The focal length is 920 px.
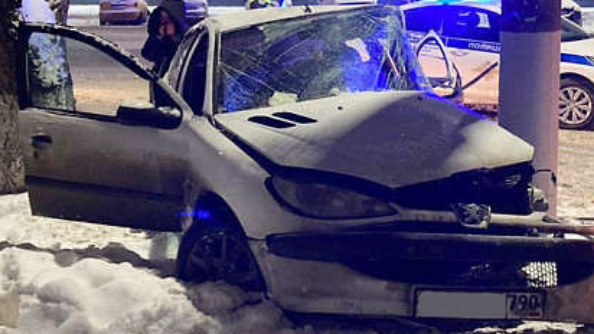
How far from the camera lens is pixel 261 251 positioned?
4.47 meters

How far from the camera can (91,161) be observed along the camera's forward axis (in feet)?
18.6

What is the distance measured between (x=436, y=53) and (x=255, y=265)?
7340 millimetres

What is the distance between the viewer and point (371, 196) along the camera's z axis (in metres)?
4.34

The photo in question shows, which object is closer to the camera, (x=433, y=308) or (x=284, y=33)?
(x=433, y=308)

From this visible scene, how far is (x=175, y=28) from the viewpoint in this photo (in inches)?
320

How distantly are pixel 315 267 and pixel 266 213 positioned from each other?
37cm

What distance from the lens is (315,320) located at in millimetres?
4491

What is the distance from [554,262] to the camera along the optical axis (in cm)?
421

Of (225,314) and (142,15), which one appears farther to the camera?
(142,15)

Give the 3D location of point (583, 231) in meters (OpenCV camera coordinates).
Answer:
(1.36, 0.30, 4.33)

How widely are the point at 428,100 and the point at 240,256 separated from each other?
1480 millimetres

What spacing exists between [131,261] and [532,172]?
243cm

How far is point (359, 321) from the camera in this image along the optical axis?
14.7ft

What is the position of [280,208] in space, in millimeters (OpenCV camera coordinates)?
(-79, 197, 4408)

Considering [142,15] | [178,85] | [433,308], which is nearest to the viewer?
[433,308]

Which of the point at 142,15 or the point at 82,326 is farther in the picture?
the point at 142,15

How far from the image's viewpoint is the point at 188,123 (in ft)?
16.9

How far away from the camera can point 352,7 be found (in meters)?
6.16

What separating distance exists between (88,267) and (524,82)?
286 cm

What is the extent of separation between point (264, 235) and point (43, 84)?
377cm

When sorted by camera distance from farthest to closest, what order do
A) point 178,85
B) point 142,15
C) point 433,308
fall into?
point 142,15 → point 178,85 → point 433,308

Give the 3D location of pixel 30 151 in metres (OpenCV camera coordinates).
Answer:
(-1.69, -0.09, 5.93)
